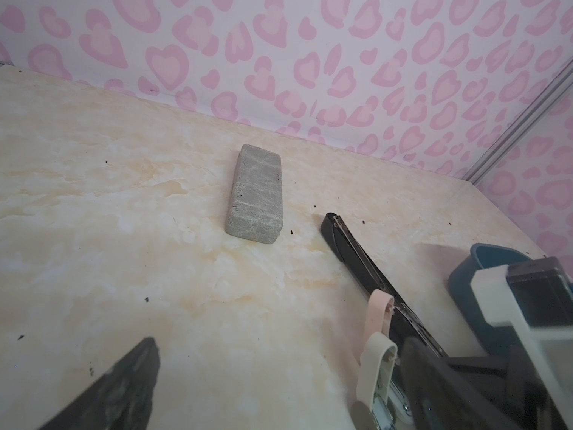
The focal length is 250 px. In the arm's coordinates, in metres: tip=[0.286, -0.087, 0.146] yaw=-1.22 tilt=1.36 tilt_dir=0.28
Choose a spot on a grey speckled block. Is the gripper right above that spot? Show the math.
Grey speckled block: at (255, 219)
Spot straight below the gripper: below the image
Error right in the image ~ 0.012 m
Error up in the image ~ 0.181 m
Image right, in the arm's axes = (cos(yaw), sin(yaw)) = (cos(-1.22), sin(-1.22)) = (0.344, -0.939)
Image up, in the arm's axes = (-sin(yaw), cos(yaw)) = (0.939, 0.344)
Move = error right * image right + error up * image up = 0.012 * (0.344, -0.939) + 0.181 * (0.939, 0.344) = (0.174, 0.051) m
Goal = tip + move = (0.286, -0.087) + (0.174, 0.051) = (0.460, -0.036) m
Length of the move = sqrt(0.174**2 + 0.051**2) = 0.181 m
Lined up (within 0.02 m)? 0.181 >= 0.02, so no
